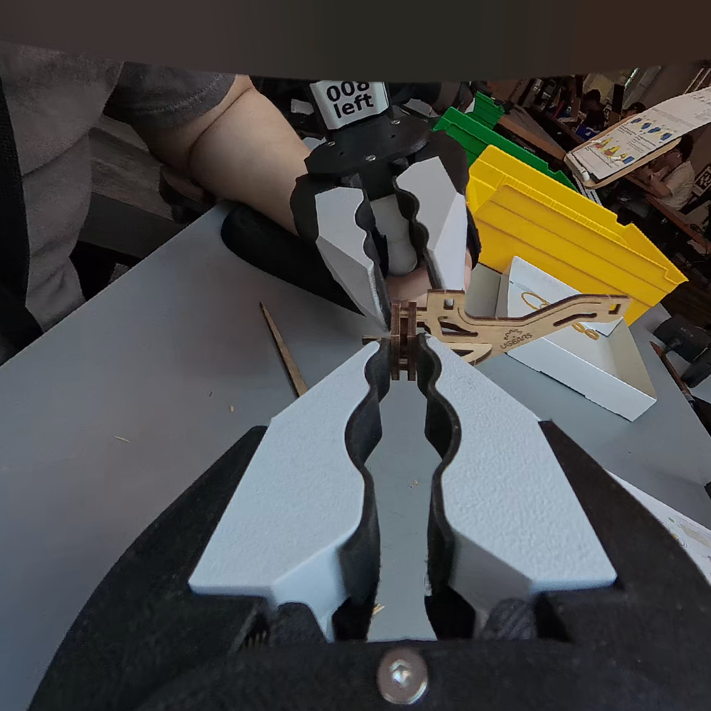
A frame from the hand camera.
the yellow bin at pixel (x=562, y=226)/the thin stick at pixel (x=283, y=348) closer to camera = thin stick
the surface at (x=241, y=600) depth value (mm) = 63
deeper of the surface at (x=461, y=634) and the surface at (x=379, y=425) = surface at (x=461, y=634)
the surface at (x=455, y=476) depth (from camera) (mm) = 79
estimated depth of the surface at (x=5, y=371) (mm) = 223
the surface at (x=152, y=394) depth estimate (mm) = 240
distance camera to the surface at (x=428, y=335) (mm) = 138
